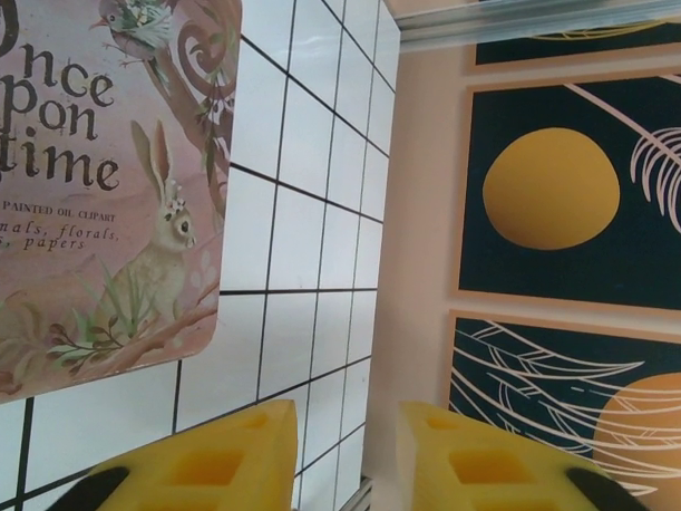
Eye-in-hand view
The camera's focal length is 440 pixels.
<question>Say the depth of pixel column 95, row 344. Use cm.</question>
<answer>15.3 cm</answer>
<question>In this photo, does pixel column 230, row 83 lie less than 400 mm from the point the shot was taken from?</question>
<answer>Yes</answer>
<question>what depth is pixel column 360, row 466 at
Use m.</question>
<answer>0.651 m</answer>
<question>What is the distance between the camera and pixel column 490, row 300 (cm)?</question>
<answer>65.4 cm</answer>
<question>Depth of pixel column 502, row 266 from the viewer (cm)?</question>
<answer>65.1 cm</answer>
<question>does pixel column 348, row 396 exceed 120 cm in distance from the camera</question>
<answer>No</answer>
